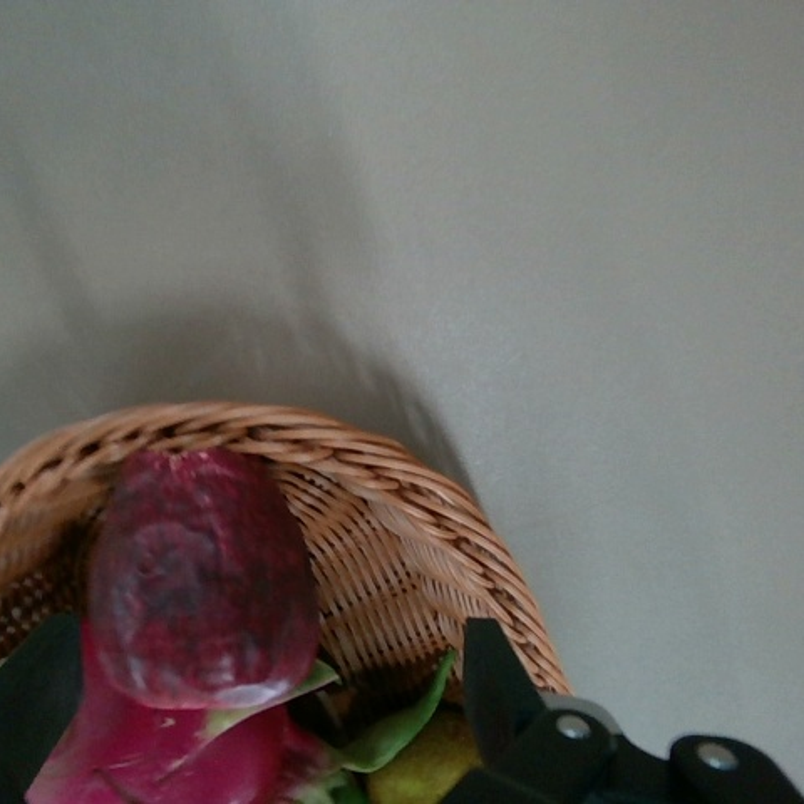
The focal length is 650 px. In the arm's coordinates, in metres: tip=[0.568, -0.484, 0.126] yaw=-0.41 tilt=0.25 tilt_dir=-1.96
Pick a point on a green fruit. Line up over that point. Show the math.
Green fruit: at (432, 762)
Spot straight below the gripper: (278, 577)
Error right in the image ≈ 0.059 m
Error up in the image ≈ -0.120 m
Image right, in the arm's axes = (cos(yaw), sin(yaw)) = (cos(-0.41), sin(-0.41)) = (0.917, -0.399)
Image up, in the arm's axes = (-sin(yaw), cos(yaw)) = (0.399, 0.917)
Move = error right × image right + error up × image up = 0.059 × (0.917, -0.399) + (-0.120) × (0.399, 0.917) = (0.006, -0.134) m
Target = tip + move = (0.568, -0.484) + (0.006, -0.134) = (0.574, -0.618) m
Length of the move = √(0.006² + (-0.134)²) = 0.134 m
Lined up before the move (within 0.02 m)? 0.134 ≥ 0.02, so no
